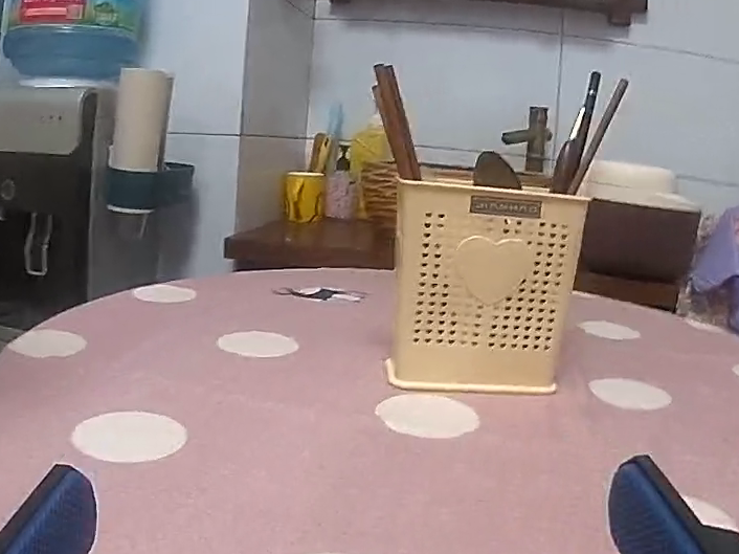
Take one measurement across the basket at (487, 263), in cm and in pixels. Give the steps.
Actual size ≈ 13.2 cm
Edges: (397, 283), (569, 294)
Apparent size = √((569 − 397)² + (294 − 283)²) = 172 px
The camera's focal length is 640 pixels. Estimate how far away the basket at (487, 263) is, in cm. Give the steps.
Distance from the camera = focal length × actual size ÷ apparent size = 640 × 13.2 ÷ 172 = 49.1 cm
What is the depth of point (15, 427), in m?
0.356
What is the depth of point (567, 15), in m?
1.350
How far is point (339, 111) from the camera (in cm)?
148.3
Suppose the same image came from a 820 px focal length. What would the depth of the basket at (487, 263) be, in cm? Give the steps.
Distance from the camera = focal length × actual size ÷ apparent size = 820 × 13.2 ÷ 172 = 62.9 cm
